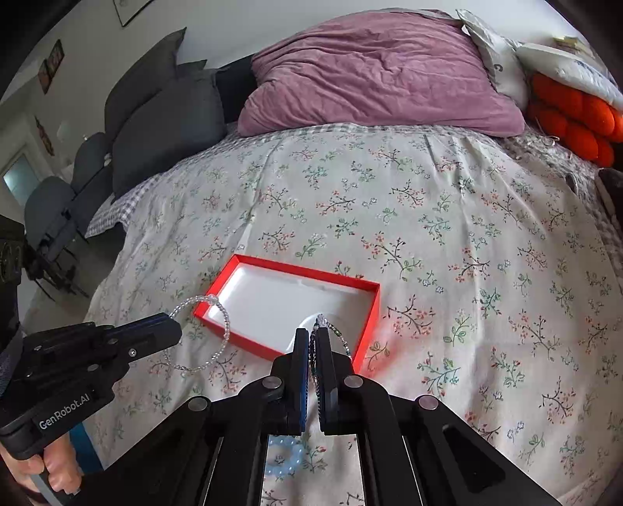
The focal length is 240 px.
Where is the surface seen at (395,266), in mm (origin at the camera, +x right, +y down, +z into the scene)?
(100, -10, 278)

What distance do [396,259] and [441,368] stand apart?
0.142 metres

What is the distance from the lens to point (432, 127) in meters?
0.437

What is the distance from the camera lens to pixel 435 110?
42.1 centimetres

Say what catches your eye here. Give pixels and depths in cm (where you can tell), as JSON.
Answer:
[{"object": "clear bead bracelet", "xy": [203, 334]}, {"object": "purple pillow", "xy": [373, 74], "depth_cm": 43.2}]

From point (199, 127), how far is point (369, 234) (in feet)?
2.427

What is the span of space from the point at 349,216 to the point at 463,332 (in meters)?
0.220

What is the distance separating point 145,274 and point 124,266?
0.145 metres

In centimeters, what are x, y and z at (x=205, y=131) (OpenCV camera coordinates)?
(-37.2, -49.6, 67.0)

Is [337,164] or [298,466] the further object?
[337,164]

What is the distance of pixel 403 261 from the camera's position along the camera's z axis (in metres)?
0.279

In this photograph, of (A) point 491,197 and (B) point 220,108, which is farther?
(B) point 220,108

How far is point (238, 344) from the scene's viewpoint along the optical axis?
0.249 meters

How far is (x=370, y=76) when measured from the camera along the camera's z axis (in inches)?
17.11

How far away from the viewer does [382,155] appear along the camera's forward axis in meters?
0.373

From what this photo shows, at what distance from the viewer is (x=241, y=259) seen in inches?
11.15

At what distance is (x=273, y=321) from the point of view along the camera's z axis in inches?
9.29

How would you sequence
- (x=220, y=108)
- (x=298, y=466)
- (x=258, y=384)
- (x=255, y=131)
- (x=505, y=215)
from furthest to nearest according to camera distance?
(x=220, y=108), (x=255, y=131), (x=505, y=215), (x=298, y=466), (x=258, y=384)
